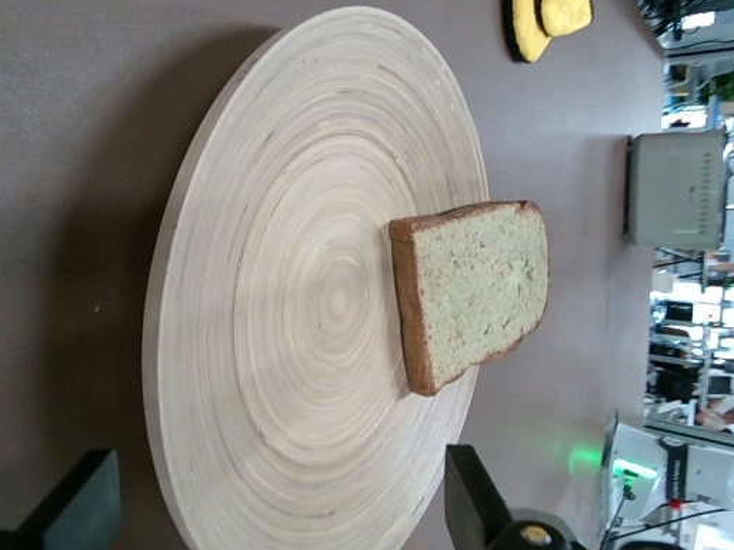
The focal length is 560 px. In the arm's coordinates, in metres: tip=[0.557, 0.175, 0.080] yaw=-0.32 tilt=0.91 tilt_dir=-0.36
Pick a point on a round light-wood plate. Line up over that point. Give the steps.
Round light-wood plate: at (300, 456)
Spot straight below the gripper: (175, 415)
Gap right in the image ~ 0.091 m
Gap up in the image ~ -0.059 m
Image right, in the arm's axes = (cos(yaw), sin(yaw)) = (cos(-0.32), sin(-0.32)) = (0.949, -0.315)
Image up, in the arm's axes = (-sin(yaw), cos(yaw)) = (0.315, 0.949)
Move = gap right * image right + gap up * image up = 0.091 * (0.949, -0.315) + (-0.059) * (0.315, 0.949) = (0.068, -0.085) m
Goal = tip + move = (0.557, 0.175) + (0.068, -0.085) = (0.625, 0.090) m
Distance to move = sqrt(0.068**2 + (-0.085)**2) = 0.109 m
Lined up before moving (within 0.02 m)? 0.109 >= 0.02, so no
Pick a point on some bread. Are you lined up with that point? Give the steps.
Bread: at (471, 265)
Spot straight below the gripper: (175, 415)
Gap right in the image ~ 0.238 m
Gap up in the image ~ 0.024 m
Image right, in the arm's axes = (cos(yaw), sin(yaw)) = (cos(-0.32), sin(-0.32)) = (0.949, -0.315)
Image up, in the arm's axes = (-sin(yaw), cos(yaw)) = (0.315, 0.949)
Move = gap right * image right + gap up * image up = 0.238 * (0.949, -0.315) + 0.024 * (0.315, 0.949) = (0.233, -0.052) m
Goal = tip + move = (0.557, 0.175) + (0.233, -0.052) = (0.790, 0.123) m
Distance to move = sqrt(0.233**2 + (-0.052)**2) = 0.239 m
Lined up (within 0.02 m)? 0.239 >= 0.02, so no
